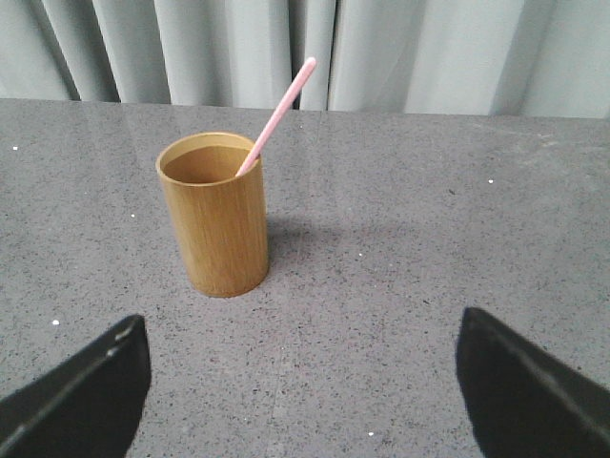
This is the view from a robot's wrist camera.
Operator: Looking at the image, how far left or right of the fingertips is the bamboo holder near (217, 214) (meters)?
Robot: Close to 0.070 m left.
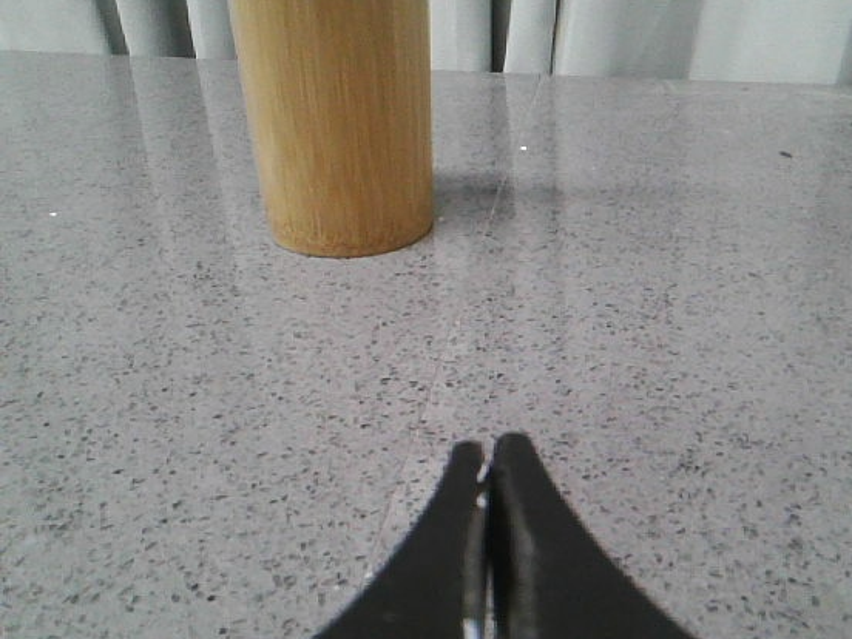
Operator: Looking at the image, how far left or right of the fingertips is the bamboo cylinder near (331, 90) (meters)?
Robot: Close to 0.067 m left.
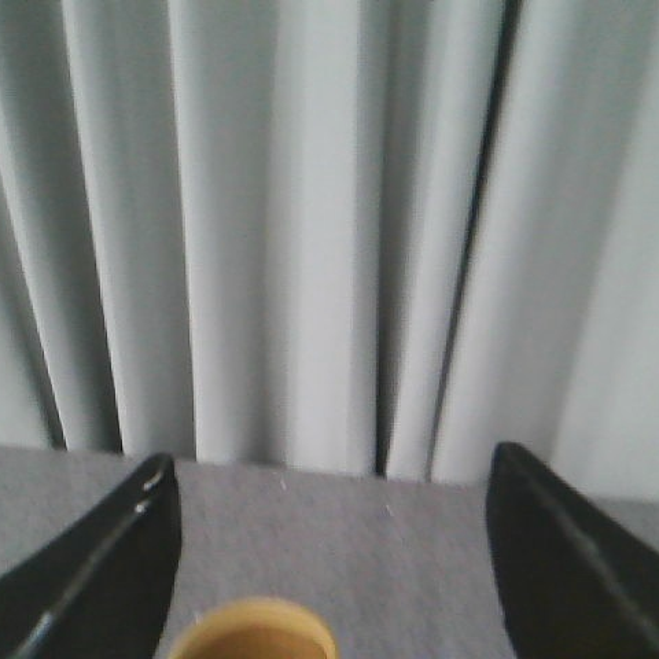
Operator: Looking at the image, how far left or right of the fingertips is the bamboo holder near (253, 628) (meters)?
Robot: Close to 0.045 m left.
